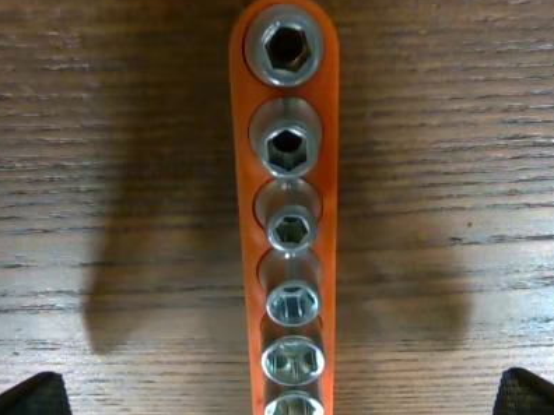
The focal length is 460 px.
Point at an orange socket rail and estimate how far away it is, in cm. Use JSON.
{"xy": [286, 28], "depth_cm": 5.9}
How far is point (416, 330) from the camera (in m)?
0.102
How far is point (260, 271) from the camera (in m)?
0.076
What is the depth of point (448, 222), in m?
0.090
